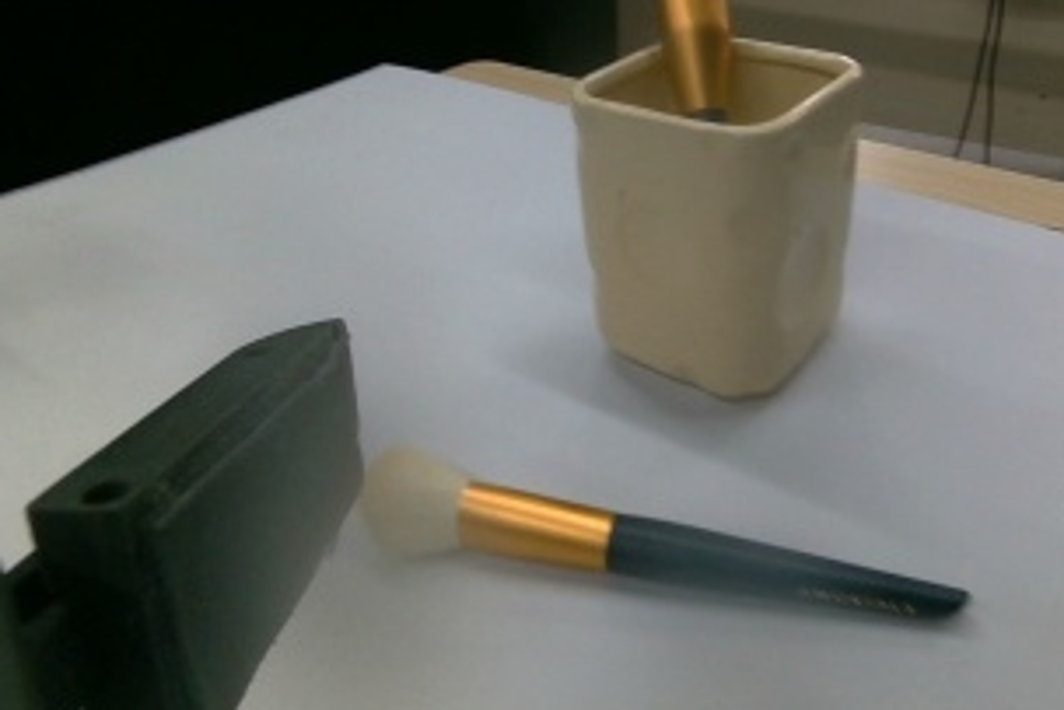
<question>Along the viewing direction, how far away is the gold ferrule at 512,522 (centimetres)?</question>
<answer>It's 22.3 cm away.</answer>
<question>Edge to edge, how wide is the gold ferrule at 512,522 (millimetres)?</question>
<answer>It's about 18 mm across.</answer>
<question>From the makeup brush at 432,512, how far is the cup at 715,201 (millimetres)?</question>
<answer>It's about 125 mm.</answer>
